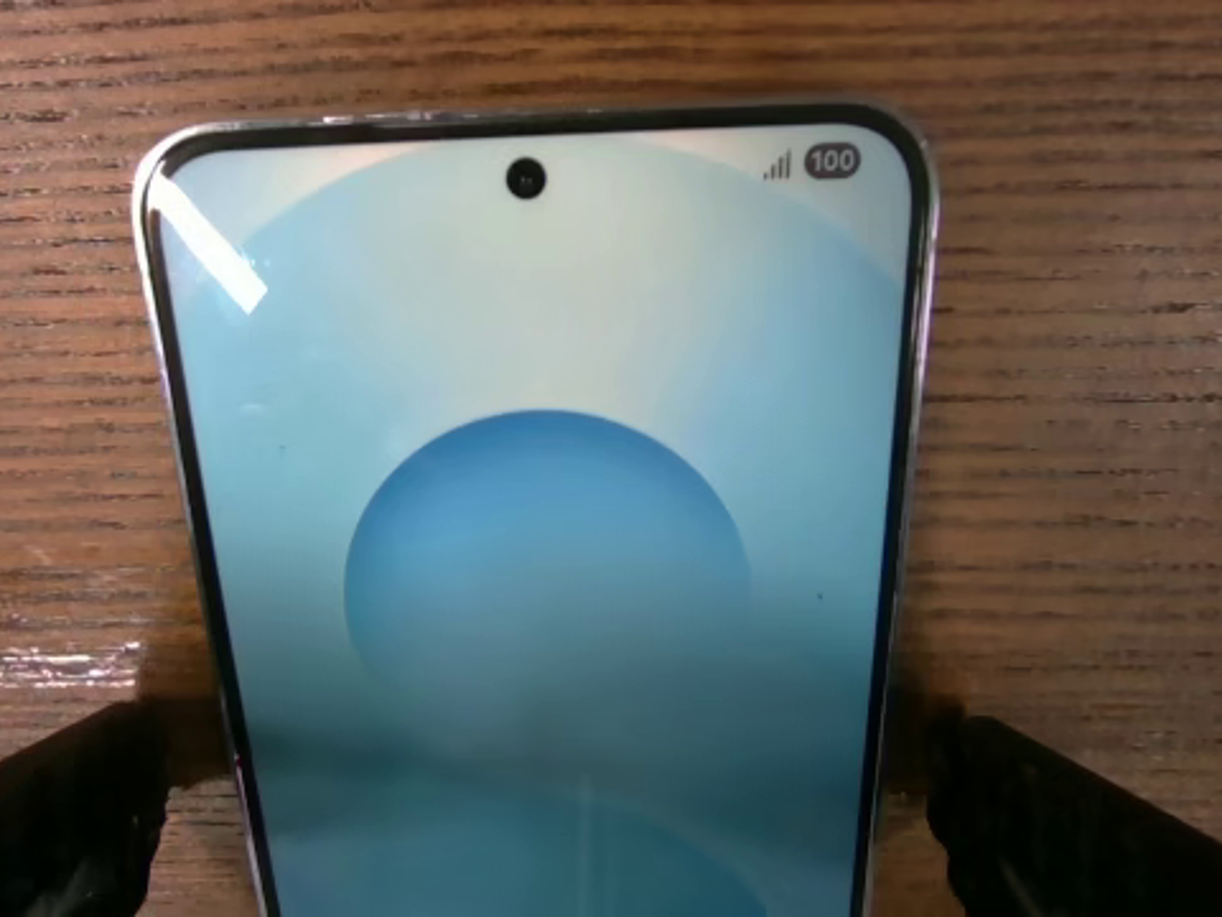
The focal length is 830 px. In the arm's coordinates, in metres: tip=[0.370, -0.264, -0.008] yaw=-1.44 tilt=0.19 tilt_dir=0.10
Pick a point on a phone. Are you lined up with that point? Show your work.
Phone: at (543, 329)
Spot straight below the gripper: (556, 753)
Offset right in the picture: about -0.002 m
Offset up in the picture: about 0.049 m
Picture right, in the arm's axes = (cos(yaw), sin(yaw)) = (cos(-1.44), sin(-1.44)) = (0.130, -0.991)
Picture up, in the arm's axes = (-sin(yaw), cos(yaw)) = (0.991, 0.130)
Move = offset right * picture right + offset up * picture up = -0.002 * (0.130, -0.991) + 0.049 * (0.991, 0.130) = (0.048, 0.008) m
Target = tip + move = (0.370, -0.264) + (0.048, 0.008) = (0.418, -0.256) m
Length of the move = sqrt(0.048^2 + 0.008^2) = 0.049 m
Lined up (within 0.02 m)? 0.049 >= 0.02, so no
